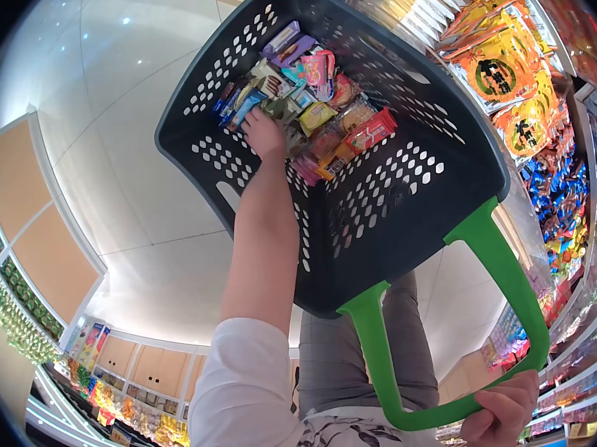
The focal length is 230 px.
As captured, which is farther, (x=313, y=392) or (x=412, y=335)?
(x=412, y=335)

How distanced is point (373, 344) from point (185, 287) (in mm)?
1405

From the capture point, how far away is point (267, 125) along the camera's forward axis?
45.9cm

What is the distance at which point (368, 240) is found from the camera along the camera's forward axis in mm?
388

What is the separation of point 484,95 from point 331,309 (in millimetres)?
447

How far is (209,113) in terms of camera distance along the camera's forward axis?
0.45m

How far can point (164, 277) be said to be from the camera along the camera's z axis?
132.2 centimetres

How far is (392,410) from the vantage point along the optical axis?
204 mm

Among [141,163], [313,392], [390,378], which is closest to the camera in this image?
[390,378]

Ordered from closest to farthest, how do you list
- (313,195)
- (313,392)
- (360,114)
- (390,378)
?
(390,378)
(313,392)
(360,114)
(313,195)

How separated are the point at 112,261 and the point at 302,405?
1757mm

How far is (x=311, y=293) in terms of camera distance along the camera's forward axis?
39.9 centimetres

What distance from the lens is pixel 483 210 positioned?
0.23 meters

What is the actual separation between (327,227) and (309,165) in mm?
197

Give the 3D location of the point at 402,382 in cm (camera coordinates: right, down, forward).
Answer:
(25.1, 39.2, 42.1)

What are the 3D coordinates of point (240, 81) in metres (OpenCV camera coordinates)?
(-0.134, -0.321, 0.435)

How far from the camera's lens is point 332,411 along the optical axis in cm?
33.6

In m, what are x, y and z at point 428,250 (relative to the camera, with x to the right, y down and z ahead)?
(0.181, 0.037, 0.282)

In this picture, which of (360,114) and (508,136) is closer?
(508,136)

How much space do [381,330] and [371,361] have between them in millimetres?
48

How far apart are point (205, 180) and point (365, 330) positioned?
0.35m

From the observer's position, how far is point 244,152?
0.53 metres
